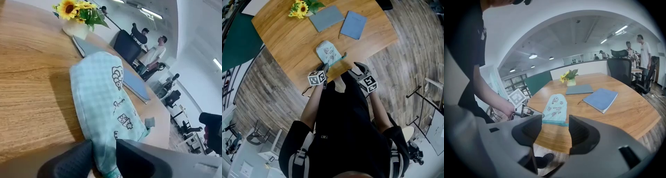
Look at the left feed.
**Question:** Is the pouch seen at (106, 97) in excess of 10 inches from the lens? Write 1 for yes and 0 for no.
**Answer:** 0

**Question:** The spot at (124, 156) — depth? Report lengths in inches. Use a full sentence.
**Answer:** The spot at (124, 156) has a depth from the camera of 3.0 inches.

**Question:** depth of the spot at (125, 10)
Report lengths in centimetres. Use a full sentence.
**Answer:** From the lens, the spot at (125, 10) is about 418.2 centimetres away.

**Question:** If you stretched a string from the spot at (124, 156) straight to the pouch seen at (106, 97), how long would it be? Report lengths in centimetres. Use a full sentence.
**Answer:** The vector from the spot at (124, 156) to the pouch seen at (106, 97) has a length of 7.4 centimetres.

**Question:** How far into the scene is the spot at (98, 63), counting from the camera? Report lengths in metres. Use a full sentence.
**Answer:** The z-distance from the camera to the spot at (98, 63) is 0.136 metres.

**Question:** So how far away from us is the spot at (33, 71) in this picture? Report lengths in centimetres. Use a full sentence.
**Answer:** From the viewpoint of this photo, the spot at (33, 71) is 11.8 centimetres away.

